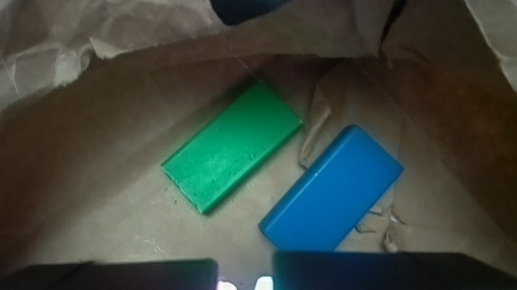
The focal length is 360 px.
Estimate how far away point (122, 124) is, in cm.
16.1
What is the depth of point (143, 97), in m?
0.158
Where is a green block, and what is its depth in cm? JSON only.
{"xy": [209, 167], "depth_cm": 15.6}
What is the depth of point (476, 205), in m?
0.160
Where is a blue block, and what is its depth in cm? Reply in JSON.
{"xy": [321, 208], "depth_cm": 14.8}
